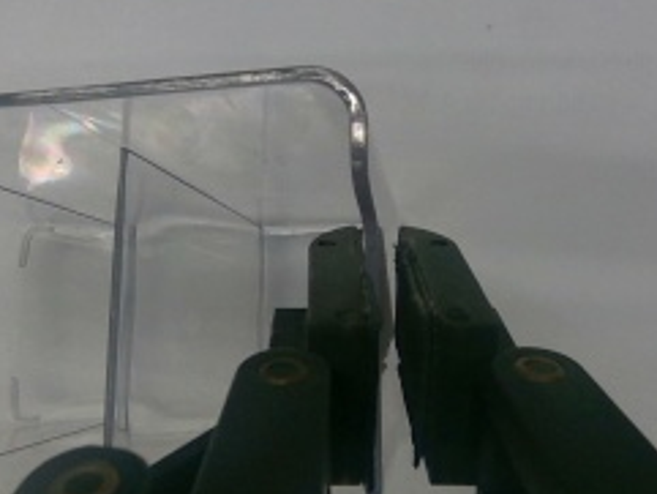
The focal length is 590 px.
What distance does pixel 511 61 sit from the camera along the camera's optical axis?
167 millimetres

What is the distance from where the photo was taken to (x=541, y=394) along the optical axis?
69mm

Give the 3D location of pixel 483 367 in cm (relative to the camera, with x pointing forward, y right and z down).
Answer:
(7.8, 2.0, 1.6)

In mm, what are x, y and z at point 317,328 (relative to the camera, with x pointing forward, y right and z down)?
(78, -1, 11)

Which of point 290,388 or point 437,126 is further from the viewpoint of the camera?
point 437,126

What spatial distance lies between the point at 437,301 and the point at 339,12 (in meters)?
0.126

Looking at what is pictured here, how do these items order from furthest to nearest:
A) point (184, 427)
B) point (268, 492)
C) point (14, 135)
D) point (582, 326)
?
point (14, 135) → point (184, 427) → point (582, 326) → point (268, 492)

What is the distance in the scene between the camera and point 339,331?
0.256ft

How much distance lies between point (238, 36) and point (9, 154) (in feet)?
0.308

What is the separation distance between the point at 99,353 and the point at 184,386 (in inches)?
1.28

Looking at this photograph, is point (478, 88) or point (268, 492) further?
point (478, 88)

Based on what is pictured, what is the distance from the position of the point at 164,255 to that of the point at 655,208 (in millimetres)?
143

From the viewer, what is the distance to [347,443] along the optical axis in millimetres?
78

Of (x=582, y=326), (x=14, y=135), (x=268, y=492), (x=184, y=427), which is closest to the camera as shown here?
(x=268, y=492)

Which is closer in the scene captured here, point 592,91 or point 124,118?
point 592,91

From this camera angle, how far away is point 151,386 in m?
0.190

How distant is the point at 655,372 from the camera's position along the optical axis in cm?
15.2

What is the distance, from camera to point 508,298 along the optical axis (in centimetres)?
16.2

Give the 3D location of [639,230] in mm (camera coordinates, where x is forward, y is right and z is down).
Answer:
(155, 81, -4)

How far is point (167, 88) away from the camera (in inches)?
7.21

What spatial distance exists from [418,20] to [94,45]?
0.112 metres

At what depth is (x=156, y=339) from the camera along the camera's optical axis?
190 millimetres

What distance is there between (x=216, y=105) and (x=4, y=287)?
100mm
